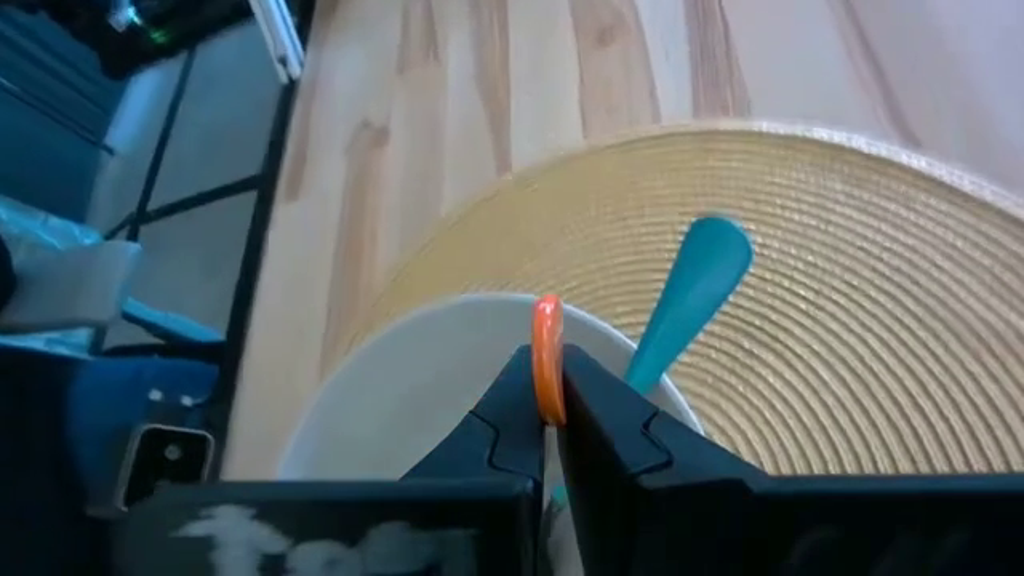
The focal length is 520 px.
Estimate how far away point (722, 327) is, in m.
0.224
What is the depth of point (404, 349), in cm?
21.5
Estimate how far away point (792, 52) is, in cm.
26.4
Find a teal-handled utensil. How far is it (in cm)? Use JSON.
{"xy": [716, 250], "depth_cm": 14.7}
